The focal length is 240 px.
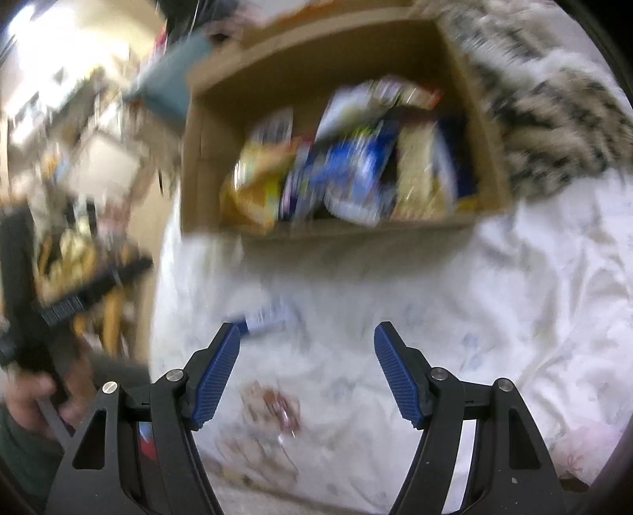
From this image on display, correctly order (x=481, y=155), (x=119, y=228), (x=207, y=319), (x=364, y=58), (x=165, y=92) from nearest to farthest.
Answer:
(x=481, y=155)
(x=364, y=58)
(x=207, y=319)
(x=165, y=92)
(x=119, y=228)

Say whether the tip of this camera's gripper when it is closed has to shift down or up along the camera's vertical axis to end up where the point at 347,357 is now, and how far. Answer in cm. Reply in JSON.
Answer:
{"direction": "down", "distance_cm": 4.6}

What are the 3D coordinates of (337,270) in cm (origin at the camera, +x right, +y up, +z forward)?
(2.9, -0.7, 23.2)

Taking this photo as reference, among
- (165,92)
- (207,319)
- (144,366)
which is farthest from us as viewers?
(165,92)

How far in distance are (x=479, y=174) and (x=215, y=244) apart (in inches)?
12.37

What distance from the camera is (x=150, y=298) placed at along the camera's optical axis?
1.191m

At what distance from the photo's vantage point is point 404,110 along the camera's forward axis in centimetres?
16.4

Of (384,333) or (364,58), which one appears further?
(364,58)

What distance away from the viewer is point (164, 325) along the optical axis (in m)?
0.325

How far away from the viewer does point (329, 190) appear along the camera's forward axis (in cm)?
20.1

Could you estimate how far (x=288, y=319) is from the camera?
0.237m

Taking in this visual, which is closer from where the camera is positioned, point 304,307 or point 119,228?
point 304,307

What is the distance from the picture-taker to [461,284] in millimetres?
175

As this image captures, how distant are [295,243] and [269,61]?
0.651 feet

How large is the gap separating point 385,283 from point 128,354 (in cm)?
161.9

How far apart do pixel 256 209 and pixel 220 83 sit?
0.528 feet

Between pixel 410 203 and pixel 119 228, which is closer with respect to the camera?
pixel 410 203

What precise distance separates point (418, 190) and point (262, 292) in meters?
0.185

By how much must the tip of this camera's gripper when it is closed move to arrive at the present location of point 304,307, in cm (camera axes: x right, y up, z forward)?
(-0.3, -0.6, 10.6)

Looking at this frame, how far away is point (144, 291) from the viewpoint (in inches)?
49.06

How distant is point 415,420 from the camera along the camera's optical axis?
6.1cm

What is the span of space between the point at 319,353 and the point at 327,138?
0.194m

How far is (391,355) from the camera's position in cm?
8.9

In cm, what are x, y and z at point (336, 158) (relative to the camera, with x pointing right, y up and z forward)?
(2.5, 8.8, 19.0)

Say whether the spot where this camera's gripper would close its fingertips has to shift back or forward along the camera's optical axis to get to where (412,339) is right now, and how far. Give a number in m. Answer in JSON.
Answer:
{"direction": "forward", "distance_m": 0.052}

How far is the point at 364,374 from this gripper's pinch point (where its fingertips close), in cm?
9.6

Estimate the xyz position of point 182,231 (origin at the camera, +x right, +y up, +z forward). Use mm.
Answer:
(-126, 32, 223)
